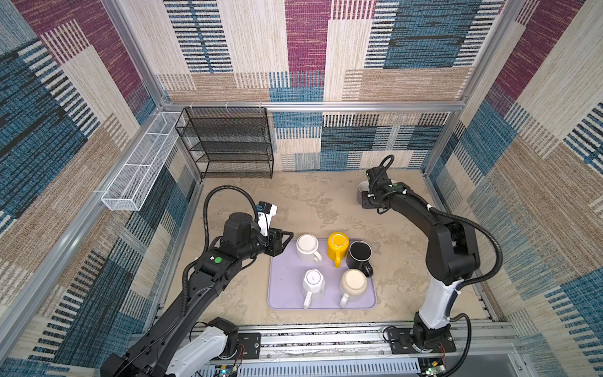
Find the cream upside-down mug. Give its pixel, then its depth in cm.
(354, 281), 78.8 cm
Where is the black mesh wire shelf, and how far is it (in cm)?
(223, 142), 112.6 cm
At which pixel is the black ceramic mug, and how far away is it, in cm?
(360, 252), 84.8 cm
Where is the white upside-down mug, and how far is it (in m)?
(306, 245), 0.886 m
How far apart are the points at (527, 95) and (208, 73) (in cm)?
103.0
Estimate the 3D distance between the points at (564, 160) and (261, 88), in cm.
94.4
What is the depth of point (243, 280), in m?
0.89
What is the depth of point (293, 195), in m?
1.15
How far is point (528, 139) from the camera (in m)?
0.70
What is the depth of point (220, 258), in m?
0.54
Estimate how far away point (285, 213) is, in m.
1.07
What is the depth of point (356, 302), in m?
0.83
